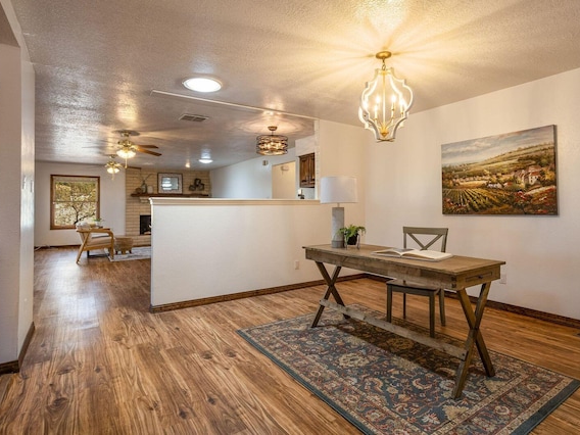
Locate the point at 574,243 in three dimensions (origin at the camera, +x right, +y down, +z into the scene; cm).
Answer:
(272, 25, 308)

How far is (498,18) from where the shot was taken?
7.29 ft

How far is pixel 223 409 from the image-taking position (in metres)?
1.86

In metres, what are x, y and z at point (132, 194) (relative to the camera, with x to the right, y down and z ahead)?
(-4.78, -0.70, 10.01)

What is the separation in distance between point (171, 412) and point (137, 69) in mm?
2874

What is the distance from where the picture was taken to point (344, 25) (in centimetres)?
229

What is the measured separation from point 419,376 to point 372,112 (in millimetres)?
3073

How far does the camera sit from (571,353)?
2489mm

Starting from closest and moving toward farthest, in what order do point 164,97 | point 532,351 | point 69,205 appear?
point 532,351 → point 164,97 → point 69,205

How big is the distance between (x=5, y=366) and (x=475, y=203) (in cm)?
456

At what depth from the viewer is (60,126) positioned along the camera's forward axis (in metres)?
5.16

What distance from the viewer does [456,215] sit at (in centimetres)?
403

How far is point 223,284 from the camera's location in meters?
4.09

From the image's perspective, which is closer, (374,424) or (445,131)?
(374,424)

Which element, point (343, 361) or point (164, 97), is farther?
point (164, 97)

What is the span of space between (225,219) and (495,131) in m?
3.31

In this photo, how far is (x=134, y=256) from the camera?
7.64 metres

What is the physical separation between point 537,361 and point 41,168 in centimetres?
1096

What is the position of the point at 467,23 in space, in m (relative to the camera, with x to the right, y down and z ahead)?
(1.24, -1.36, 2.28)

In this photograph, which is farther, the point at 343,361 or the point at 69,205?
the point at 69,205

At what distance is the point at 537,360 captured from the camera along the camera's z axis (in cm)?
237

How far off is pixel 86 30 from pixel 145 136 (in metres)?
3.70

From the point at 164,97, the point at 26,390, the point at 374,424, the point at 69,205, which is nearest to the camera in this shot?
the point at 374,424
